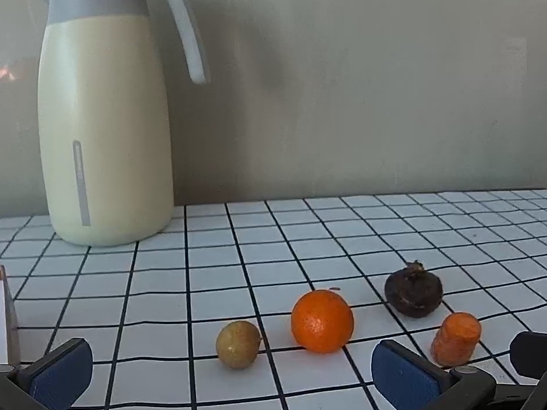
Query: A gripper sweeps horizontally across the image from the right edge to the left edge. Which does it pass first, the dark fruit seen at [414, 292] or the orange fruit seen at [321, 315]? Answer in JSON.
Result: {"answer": "the dark fruit"}
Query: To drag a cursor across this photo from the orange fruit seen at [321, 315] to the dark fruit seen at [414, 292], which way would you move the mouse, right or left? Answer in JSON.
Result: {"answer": "right"}
